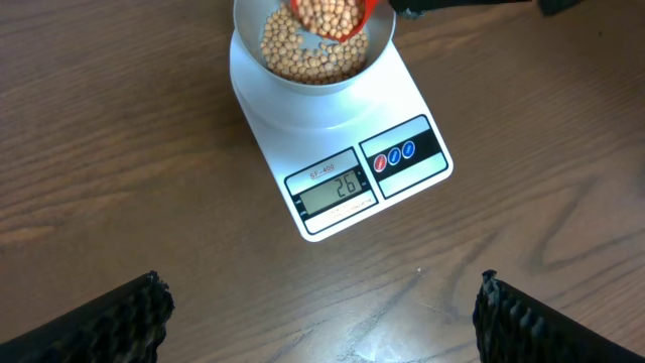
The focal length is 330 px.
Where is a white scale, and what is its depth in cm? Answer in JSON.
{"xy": [353, 145], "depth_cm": 29.0}
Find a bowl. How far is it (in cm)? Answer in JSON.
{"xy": [381, 33], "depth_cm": 25.9}
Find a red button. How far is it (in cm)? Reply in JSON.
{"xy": [381, 160], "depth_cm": 29.2}
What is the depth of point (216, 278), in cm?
29.0
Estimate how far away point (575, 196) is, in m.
0.317
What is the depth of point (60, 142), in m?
0.302
